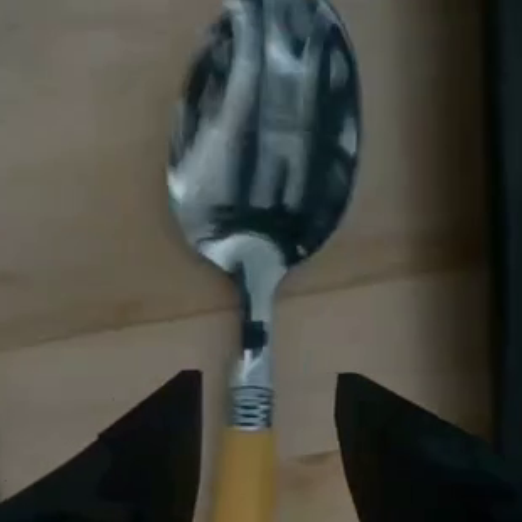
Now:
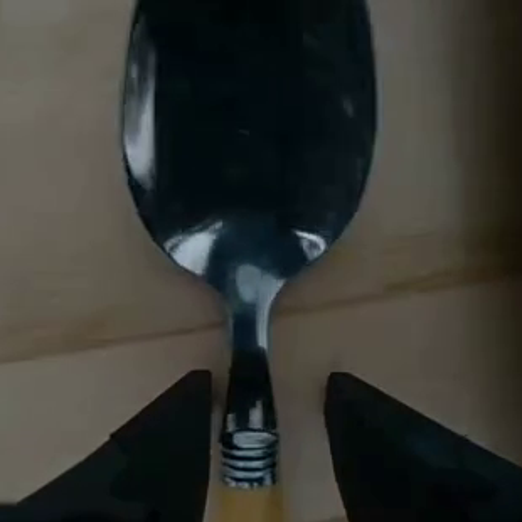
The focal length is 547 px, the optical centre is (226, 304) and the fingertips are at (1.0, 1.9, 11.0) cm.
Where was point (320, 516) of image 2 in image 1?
[304, 453]
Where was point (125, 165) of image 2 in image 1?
[165, 182]
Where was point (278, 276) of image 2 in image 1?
[282, 266]
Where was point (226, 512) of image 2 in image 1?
[229, 451]
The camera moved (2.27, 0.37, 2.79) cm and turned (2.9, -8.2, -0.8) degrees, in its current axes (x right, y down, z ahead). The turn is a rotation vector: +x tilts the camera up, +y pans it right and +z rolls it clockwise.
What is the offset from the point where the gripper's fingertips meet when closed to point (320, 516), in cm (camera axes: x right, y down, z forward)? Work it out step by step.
In image 1: (304, 453)
Lens distortion: small
Without the rotation = (304, 453) rotated by (-2.9, 8.2, 0.8) degrees = (386, 490)
Disparity in x = 386 − 320 = 66 px
Pixels from centre = 386 − 226 = 160 px
Depth = (focal length × move right − pixels from centre × move ahead) / disparity = (547 × 2.27 − 160 × 2.79) / 66 = (1241.69 − 446.4) / 66 = 795.29 / 66 = 12.0 cm
Right of the camera = (x − centre x) × depth / focal length = (320 − 226) × 12.0 / 547 = 2.1 cm
Down from the camera = (y − centre y) × depth / focal length = (516 − 304) × 12.0 / 547 = 4.7 cm
Offset = (right, down, depth) − fingertips = (2.1, 4.7, 12.0) − (1.0, 1.9, 11.0) = (1.1, 2.8, 1.0) cm
Between the fingers? no
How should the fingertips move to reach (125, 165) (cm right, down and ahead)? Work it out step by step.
In image 1: (165, 182)
Lens distortion: small
Without the rotation = (165, 182) rotated by (-2.9, 8.2, 0.8) degrees = (245, 211)
Disparity in x = 245 − 125 = 120 px
Pixels from centre = 245 − 226 = 19 px
Depth = (focal length × move right − pixels from centre × move ahead) / disparity = (547 × 2.27 − 19 × 2.79) / 120 = (1241.69 − 53.01) / 120 = 1188.68 / 120 = 9.9 cm
Right of the camera = (x − centre x) × depth / focal length = (125 − 226) × 9.9 / 547 = -1.8 cm
Down from the camera = (y − centre y) × depth / focal length = (165 − 304) × 9.9 / 547 = -2.5 cm
Offset = (right, down, depth) − fingertips = (-1.8, -2.5, 9.9) − (1.0, 1.9, 11.0) = (-2.8, -4.4, -1.1) cm
Between the fingers? no
